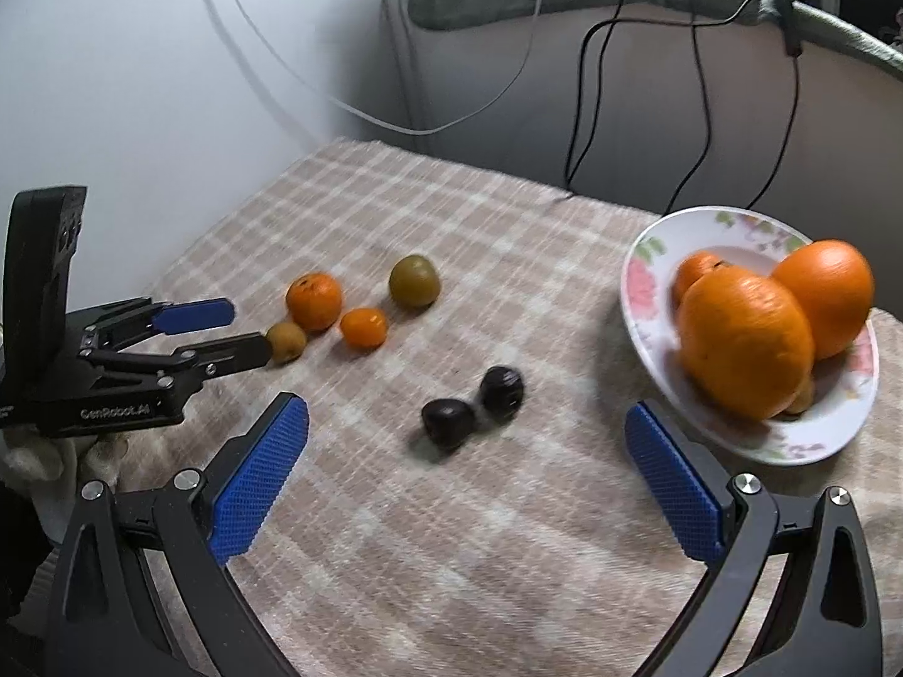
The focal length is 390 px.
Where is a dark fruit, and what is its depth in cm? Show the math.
Pixel: (448, 419)
Edge pixels: (429, 402), (466, 439)
Size in the image = √((466 - 429)² + (439 - 402)²) = 52 px
Actual size ≈ 2.4 cm
Distance from the camera = focal length · actual size / size in the image = 390 · 2.4 / 52 = 18.0 cm
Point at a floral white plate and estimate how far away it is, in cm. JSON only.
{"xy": [751, 240], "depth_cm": 21.0}
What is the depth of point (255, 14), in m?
0.299
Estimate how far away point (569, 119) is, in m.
0.404
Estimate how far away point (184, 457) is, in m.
0.178
